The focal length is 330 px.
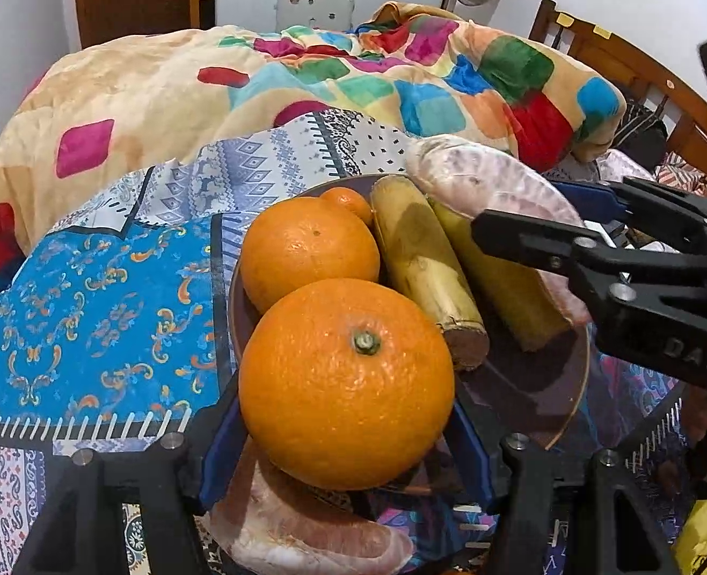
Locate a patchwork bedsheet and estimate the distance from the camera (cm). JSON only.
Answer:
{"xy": [94, 315], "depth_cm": 14.6}

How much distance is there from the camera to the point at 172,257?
175 millimetres

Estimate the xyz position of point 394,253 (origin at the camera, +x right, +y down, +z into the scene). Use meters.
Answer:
(0.020, -0.016, 0.156)

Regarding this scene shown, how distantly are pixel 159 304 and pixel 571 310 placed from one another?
201 mm

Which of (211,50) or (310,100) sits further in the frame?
(211,50)

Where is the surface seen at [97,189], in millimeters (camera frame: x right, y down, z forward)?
(-302, -116, 291)

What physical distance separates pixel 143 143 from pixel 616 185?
0.45 meters

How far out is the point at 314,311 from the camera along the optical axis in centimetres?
8.9

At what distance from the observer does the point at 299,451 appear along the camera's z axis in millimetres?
76

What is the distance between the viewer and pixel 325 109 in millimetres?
326

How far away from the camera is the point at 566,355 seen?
0.15 metres

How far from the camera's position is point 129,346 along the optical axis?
0.467ft

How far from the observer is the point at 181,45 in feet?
1.69

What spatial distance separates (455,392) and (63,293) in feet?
0.73

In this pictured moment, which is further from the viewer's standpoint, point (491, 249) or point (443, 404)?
point (491, 249)

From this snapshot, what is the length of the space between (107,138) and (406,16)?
2.882 feet

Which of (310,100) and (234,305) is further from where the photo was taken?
(310,100)

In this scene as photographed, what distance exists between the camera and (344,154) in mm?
312
